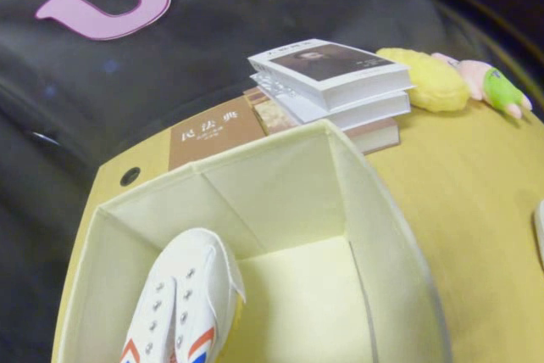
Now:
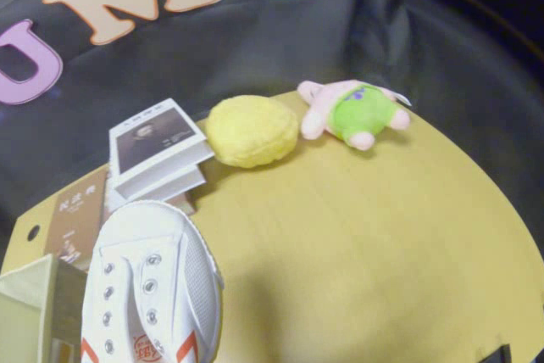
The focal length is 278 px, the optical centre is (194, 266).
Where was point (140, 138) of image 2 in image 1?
[312, 59]
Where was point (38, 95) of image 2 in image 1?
[137, 29]
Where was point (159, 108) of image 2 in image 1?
[308, 43]
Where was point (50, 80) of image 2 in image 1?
[154, 14]
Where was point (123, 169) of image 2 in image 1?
[314, 79]
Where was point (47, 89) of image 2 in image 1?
[150, 23]
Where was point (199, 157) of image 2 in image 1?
[403, 85]
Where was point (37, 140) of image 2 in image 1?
[133, 77]
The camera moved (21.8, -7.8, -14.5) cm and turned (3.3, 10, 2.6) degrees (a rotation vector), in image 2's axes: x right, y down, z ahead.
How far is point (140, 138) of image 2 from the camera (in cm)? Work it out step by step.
Match in image 1: (312, 59)
Lens distortion: too large to triangulate
Depth ≈ 48.0 cm
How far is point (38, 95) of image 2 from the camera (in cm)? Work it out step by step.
Match in image 1: (137, 29)
Lens distortion: too large to triangulate
Depth ≈ 57.9 cm
